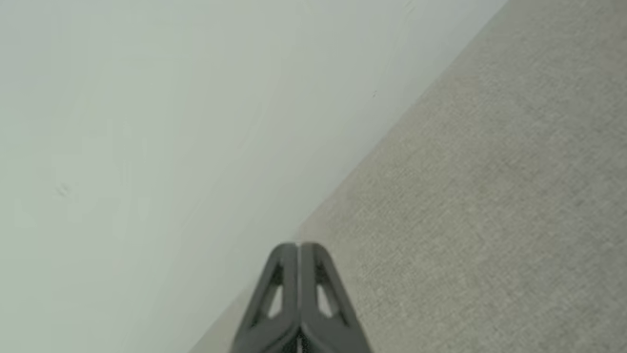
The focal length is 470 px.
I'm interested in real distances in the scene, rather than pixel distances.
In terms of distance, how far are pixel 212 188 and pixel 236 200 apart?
0.131ft

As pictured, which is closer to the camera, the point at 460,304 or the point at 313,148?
the point at 460,304

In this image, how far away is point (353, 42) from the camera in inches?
24.18

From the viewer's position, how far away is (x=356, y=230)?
1.231ft

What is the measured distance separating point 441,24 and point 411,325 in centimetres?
45.7

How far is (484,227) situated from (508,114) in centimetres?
8.7

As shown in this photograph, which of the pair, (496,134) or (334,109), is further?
(334,109)

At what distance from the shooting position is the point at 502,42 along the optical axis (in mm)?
376

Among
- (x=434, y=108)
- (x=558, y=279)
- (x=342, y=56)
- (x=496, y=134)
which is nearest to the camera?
(x=558, y=279)

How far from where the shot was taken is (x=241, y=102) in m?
0.64

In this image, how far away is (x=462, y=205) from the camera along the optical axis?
0.28 meters

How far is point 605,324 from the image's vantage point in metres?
0.18

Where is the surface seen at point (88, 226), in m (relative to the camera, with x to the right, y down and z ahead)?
(-0.353, 0.077, 0.706)

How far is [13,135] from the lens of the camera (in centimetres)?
64.0

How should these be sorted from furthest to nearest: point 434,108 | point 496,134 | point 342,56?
1. point 342,56
2. point 434,108
3. point 496,134

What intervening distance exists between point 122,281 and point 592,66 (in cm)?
71.9

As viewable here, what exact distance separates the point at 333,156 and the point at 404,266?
394 millimetres

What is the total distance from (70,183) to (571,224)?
66.3cm

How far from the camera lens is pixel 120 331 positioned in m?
0.80

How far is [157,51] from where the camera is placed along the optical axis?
605mm

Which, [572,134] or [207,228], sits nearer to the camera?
[572,134]

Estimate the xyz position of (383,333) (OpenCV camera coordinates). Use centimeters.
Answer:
(4.1, 9.3, 27.1)

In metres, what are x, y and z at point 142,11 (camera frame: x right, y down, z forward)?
(-0.211, -0.201, 0.585)
